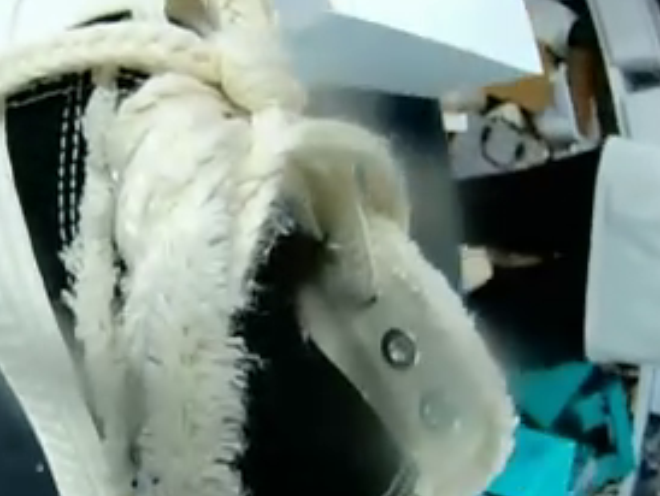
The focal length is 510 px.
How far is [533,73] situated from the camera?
0.44m

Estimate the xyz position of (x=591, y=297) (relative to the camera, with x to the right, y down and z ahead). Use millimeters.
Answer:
(470, 67, 812)

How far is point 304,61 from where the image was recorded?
0.34m

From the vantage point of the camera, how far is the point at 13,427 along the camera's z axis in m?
0.25

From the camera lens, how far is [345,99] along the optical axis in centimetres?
45.5

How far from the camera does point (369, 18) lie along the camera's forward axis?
0.28 meters

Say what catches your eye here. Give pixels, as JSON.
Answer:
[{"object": "frayed cream tongue", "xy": [172, 345]}]

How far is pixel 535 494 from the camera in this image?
0.49 meters

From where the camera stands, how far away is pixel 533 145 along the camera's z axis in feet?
5.37

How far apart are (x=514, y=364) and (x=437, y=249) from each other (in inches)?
21.67

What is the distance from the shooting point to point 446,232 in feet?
1.83

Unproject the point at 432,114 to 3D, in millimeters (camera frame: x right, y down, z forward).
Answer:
(120, -146, 549)

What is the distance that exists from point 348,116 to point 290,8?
0.18m

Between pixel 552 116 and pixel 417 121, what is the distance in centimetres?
170.5
